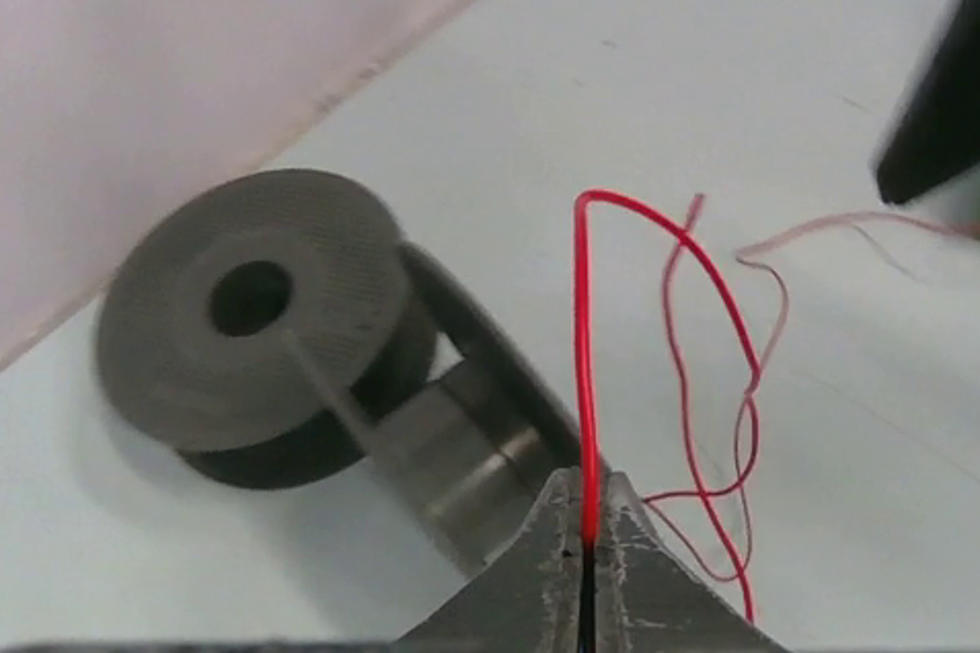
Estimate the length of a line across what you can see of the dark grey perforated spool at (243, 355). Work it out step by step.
True size ≈ 18.8 cm
Opposite edges: (167, 442), (379, 202)
Apparent size = √((379 - 167)² + (442 - 202)²) = 320 px
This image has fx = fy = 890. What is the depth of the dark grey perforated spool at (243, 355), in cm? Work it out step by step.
Distance = focal length × true size / apparent size = 890 × 18.8 / 320 = 52.3 cm
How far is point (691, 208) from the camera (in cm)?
59.4
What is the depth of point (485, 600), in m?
0.089
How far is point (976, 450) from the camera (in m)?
0.487
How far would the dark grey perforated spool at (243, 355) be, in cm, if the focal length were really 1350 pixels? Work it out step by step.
Distance = focal length × true size / apparent size = 1350 × 18.8 / 320 = 79.3 cm
